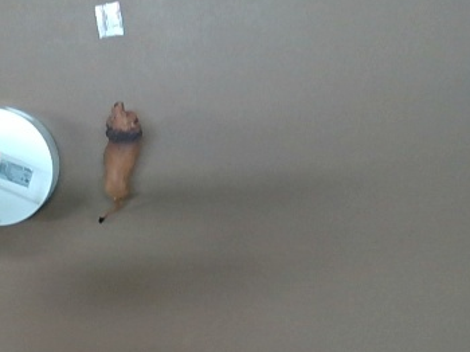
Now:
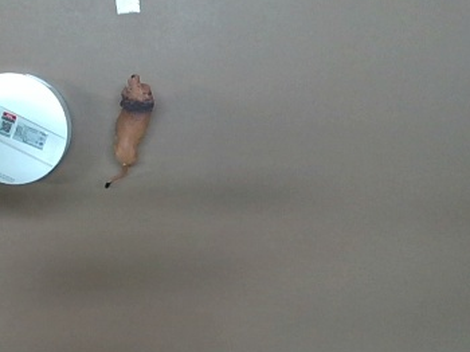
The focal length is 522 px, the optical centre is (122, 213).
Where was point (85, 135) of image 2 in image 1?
[74, 167]
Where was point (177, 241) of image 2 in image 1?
[181, 275]
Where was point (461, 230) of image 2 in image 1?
out of view
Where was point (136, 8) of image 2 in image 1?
[119, 30]
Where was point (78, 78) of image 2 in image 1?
[63, 108]
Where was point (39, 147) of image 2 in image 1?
[25, 184]
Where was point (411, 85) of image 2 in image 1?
[429, 92]
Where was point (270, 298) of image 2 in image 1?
[287, 333]
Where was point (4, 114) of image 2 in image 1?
out of view
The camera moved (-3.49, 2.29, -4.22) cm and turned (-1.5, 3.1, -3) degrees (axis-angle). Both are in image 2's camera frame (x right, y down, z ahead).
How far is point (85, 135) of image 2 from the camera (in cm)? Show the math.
Same point in image 1: (74, 167)
Lens distortion: small
Corrected for the turn = (74, 167) rotated by (1.5, -3.1, 3) degrees = (48, 150)
Shift in x = 48 - 85 = -37 px
Pixels from centre = 48 - 122 = -74 px
Depth = (focal length * move right - pixels from centre * move ahead) / shift = (522 * (-3.49) - (-74) * (-4.22)) / (-37) = (-1821.78 - 312.28) / (-37) = -2134.06 / (-37) = 57.7 cm
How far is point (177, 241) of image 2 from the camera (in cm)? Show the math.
Same point in image 1: (181, 275)
Lens distortion: small
Corrected for the turn = (181, 275) rotated by (1.5, -3.1, 3) degrees = (149, 263)
Shift in x = 149 - 177 = -28 px
Pixels from centre = 149 - 122 = 27 px
Depth = (focal length * move right - pixels from centre * move ahead) / shift = (522 * (-3.49) - 27 * (-4.22)) / (-28) = (-1821.78 - (-113.94)) / (-28) = -1707.84 / (-28) = 61.0 cm
